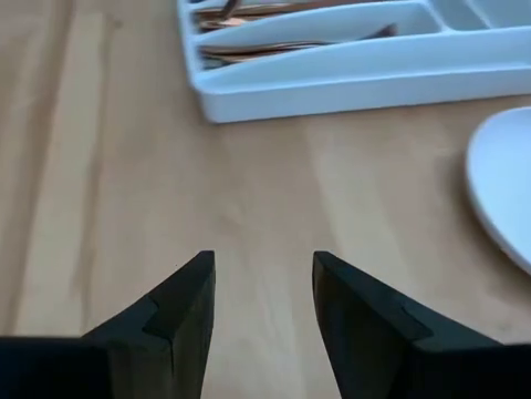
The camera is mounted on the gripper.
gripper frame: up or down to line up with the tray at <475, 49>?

Move the gripper up.

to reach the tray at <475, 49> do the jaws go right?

yes

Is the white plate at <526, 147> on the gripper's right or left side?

Going by the photo, right.

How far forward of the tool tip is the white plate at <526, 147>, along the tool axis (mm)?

221 millimetres more.

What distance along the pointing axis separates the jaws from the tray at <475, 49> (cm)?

The tray at <475, 49> is 29.8 centimetres ahead.

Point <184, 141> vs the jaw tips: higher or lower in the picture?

Point <184, 141> is higher in the picture.

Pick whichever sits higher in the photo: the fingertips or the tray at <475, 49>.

The tray at <475, 49> is higher in the photo.

